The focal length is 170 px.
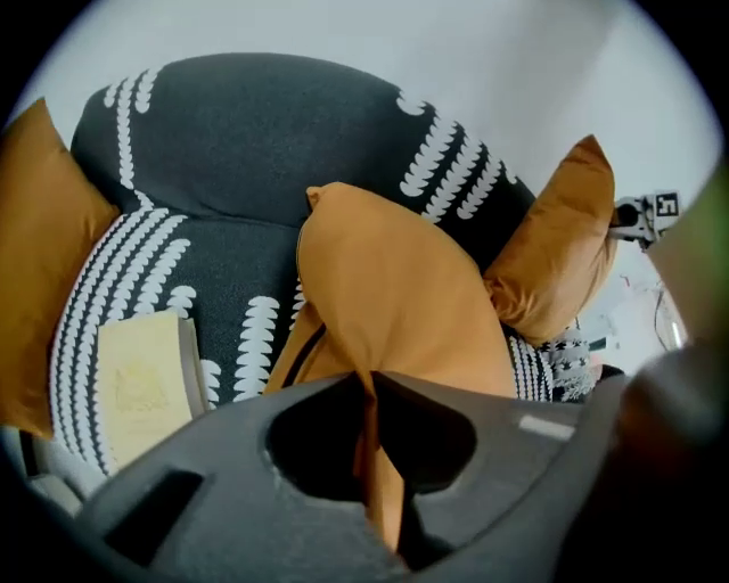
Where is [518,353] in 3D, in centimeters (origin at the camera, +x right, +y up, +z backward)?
(47.6, -20.5, -41.3)

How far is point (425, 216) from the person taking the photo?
321mm

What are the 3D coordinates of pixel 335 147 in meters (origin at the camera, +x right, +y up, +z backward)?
(-0.048, 0.220, -0.223)

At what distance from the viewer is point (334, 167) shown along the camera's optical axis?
24.6cm

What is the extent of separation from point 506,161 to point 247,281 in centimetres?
58.6

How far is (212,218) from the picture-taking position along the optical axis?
27.0 centimetres

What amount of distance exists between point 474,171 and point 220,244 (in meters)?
0.49

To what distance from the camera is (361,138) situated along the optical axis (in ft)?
0.71

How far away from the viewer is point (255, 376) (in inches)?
7.46

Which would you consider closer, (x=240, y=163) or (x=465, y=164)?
(x=240, y=163)

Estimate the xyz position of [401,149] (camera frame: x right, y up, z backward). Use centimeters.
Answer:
(5.7, 22.4, -23.2)

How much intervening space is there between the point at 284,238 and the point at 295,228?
34 mm

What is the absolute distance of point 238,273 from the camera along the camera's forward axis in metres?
0.25

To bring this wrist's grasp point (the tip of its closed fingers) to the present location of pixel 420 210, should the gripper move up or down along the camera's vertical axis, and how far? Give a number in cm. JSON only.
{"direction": "up", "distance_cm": 20.5}

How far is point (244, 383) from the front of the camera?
0.18m

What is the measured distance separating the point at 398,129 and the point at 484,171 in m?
0.18

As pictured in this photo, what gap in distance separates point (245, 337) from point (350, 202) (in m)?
0.23

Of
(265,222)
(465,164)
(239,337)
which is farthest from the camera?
(265,222)

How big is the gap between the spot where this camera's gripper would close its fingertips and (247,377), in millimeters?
190

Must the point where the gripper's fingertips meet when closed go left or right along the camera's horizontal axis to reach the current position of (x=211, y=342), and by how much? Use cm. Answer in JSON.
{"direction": "left", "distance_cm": 22.1}

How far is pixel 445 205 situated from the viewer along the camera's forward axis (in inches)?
11.96

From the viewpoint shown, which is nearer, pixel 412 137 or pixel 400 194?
pixel 412 137

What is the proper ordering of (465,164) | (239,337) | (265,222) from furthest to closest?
(265,222) → (465,164) → (239,337)

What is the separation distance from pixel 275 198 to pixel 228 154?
4.53 inches

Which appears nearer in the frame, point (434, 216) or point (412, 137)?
point (412, 137)

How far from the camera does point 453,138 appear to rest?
0.715 ft

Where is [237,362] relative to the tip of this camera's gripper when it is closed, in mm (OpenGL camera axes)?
(-179, -47, -79)
